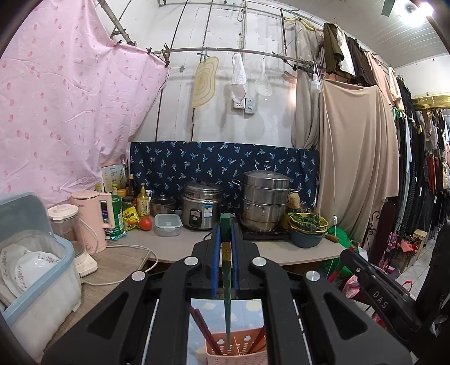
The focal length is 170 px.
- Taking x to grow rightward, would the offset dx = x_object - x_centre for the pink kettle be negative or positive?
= negative
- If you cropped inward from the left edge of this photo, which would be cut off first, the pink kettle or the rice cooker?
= the pink kettle
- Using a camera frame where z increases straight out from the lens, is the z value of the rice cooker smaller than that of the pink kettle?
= no
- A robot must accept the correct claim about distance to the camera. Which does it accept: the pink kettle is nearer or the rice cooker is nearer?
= the pink kettle is nearer
